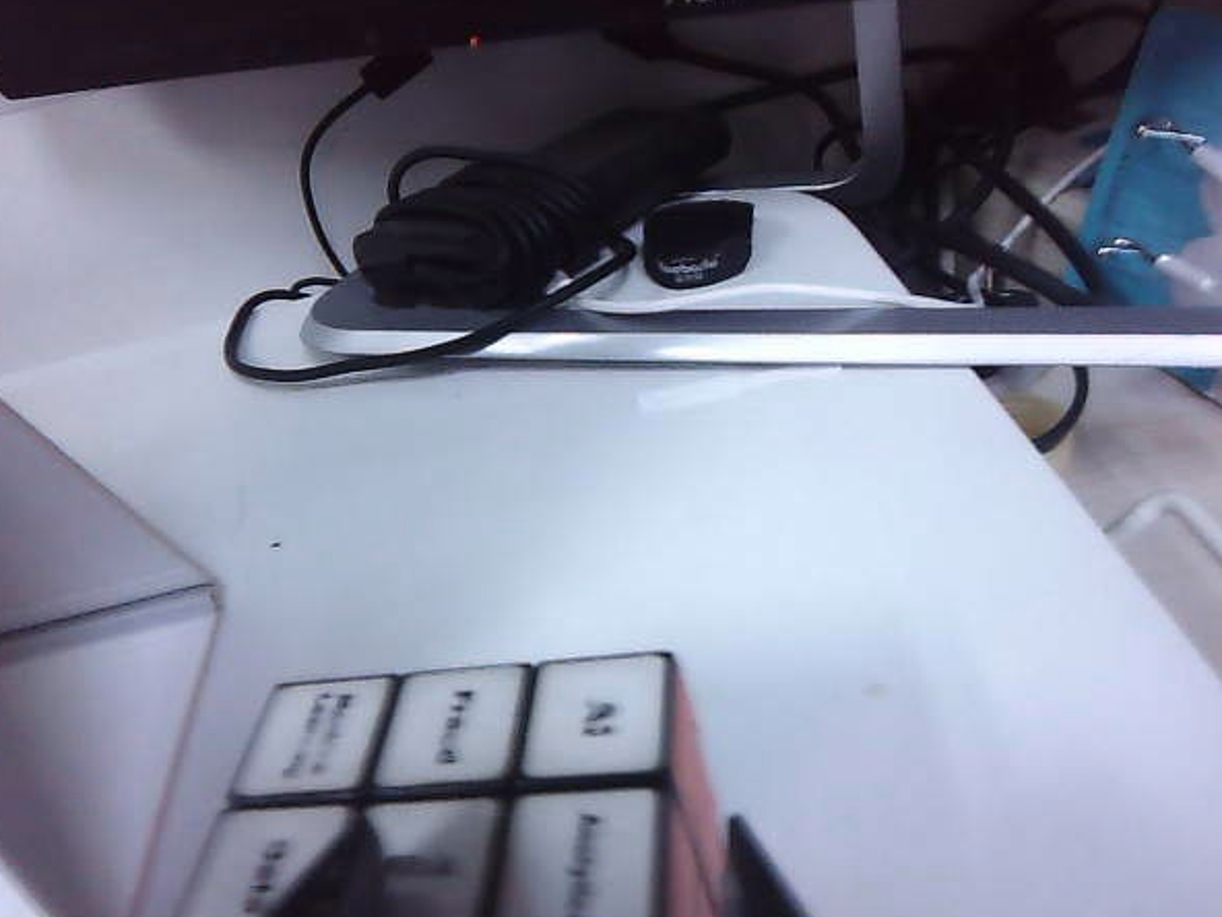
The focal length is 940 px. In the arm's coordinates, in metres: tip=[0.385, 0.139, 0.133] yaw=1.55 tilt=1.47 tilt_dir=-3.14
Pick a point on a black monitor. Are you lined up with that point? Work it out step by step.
Black monitor: pixel (54, 34)
Where the gripper would land if it went straight down: (563, 850)
Offset right in the picture ≈ -0.195 m
Offset up in the picture ≈ 0.292 m
Picture right, in the arm's axes = (cos(yaw), sin(yaw)) = (cos(1.55), sin(1.55)) = (0.021, 1.000)
Picture up, in the arm's axes = (-sin(yaw), cos(yaw)) = (-1.000, 0.021)
Move = offset right × picture right + offset up × picture up = -0.195 × (0.021, 1.000) + 0.292 × (-1.000, 0.021) = (-0.296, -0.189) m
Goal = tip + move = (0.385, 0.139) + (-0.296, -0.189) = (0.089, -0.050) m
Length of the move = √((-0.296)² + (-0.189)²) = 0.351 m
Lined up (within 0.02 m)? 0.351 ≥ 0.02, so no
